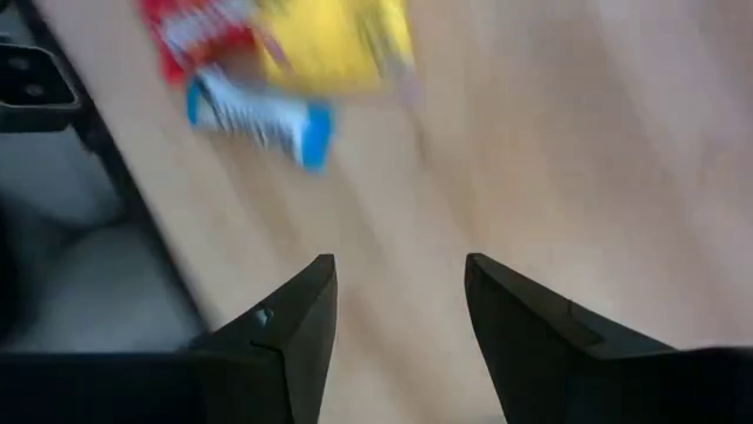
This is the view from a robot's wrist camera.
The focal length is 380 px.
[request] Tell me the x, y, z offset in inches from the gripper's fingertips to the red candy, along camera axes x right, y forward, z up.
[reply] (-3.9, 3.4, 4.4)
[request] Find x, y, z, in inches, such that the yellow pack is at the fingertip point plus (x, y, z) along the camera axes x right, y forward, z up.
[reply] (-1.2, 2.8, 3.9)
